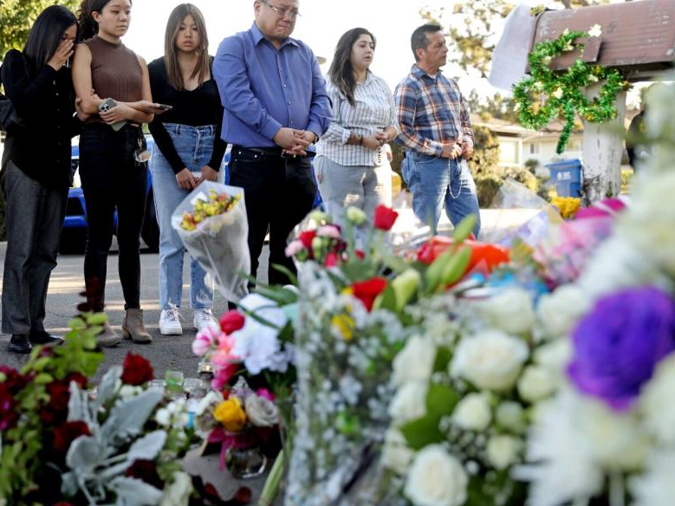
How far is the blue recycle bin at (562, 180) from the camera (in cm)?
654.7
